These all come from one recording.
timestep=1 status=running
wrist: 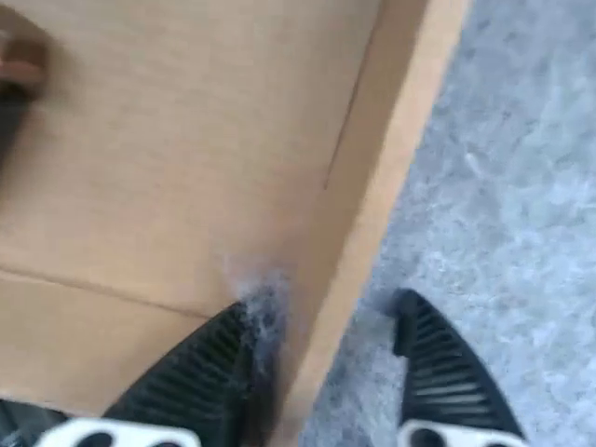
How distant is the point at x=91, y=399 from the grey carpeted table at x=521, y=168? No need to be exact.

0.12 m.

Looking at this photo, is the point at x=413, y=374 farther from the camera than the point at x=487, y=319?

No.

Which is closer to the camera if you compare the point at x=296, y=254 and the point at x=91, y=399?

The point at x=91, y=399.

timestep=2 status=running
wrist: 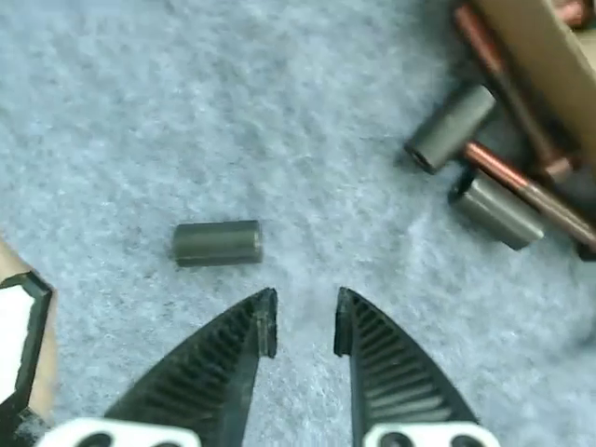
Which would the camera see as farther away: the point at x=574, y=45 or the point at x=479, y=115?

The point at x=479, y=115.

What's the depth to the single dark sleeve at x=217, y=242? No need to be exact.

0.17 m.

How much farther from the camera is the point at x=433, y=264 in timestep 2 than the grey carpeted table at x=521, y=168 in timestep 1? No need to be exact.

0.07 m.

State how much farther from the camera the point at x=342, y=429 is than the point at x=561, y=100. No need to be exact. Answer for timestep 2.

0.04 m.

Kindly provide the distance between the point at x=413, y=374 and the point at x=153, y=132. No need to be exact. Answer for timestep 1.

0.08 m.

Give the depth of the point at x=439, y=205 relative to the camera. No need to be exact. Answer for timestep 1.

0.12 m.

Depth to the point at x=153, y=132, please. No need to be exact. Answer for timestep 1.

0.11 m.

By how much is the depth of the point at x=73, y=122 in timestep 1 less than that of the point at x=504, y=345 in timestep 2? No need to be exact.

0.08 m.

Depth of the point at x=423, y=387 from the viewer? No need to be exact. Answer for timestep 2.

0.09 m.

